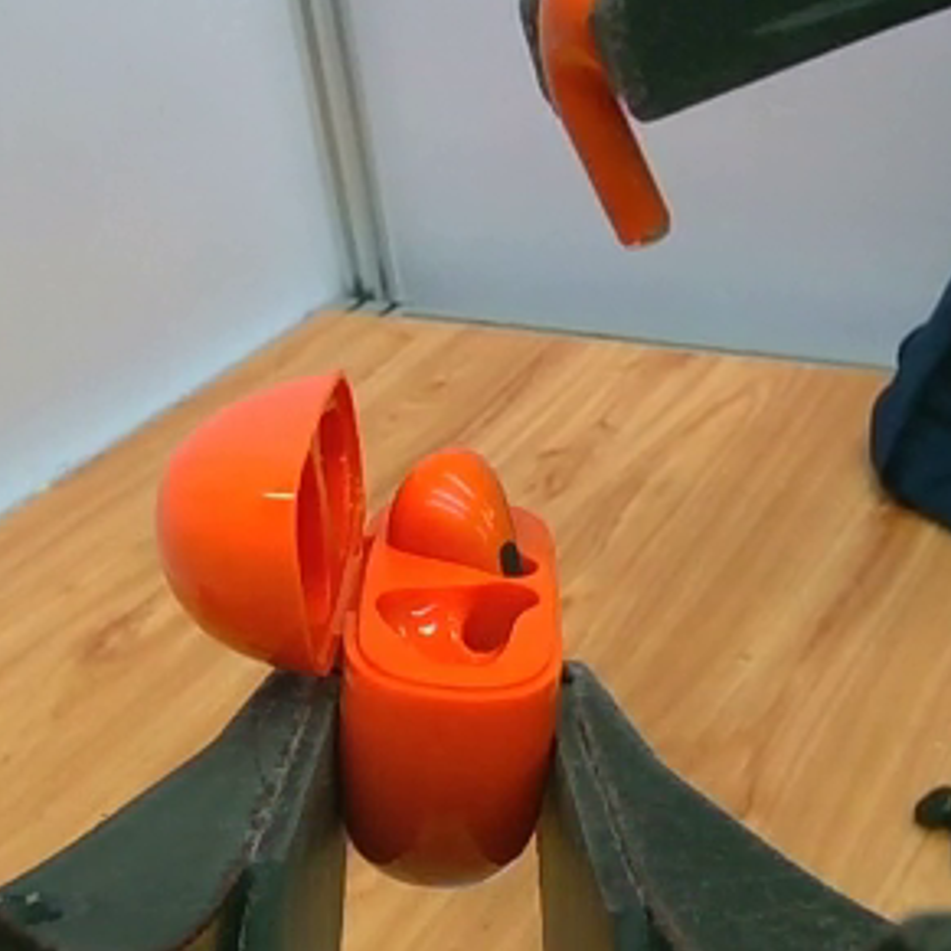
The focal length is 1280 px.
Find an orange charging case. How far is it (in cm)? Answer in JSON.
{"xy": [276, 557], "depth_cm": 10.9}
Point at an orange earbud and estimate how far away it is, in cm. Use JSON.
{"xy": [573, 66], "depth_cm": 12.6}
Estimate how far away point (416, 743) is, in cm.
11.1
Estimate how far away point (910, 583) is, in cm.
54.6
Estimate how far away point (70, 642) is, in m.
0.598
